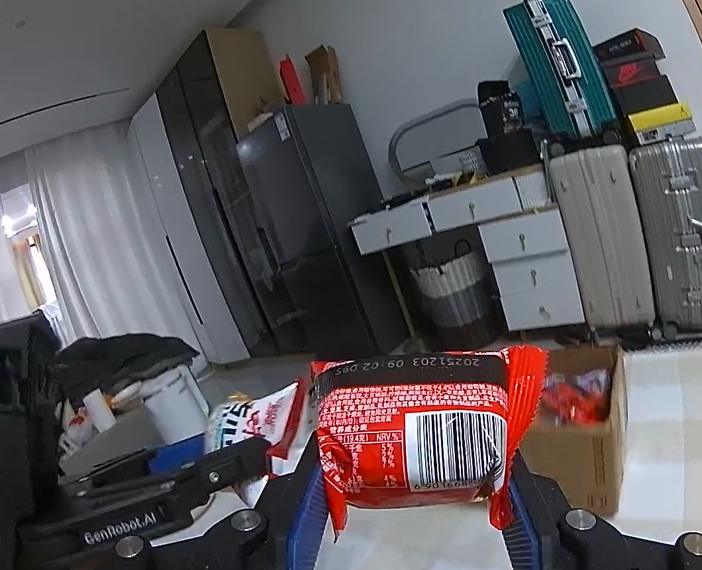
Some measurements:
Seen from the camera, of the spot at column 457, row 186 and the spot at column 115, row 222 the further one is the spot at column 115, row 222.
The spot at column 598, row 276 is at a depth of 4 ft.
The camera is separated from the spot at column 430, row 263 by 6 ft.
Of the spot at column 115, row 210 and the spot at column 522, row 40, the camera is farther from the spot at column 115, row 210.
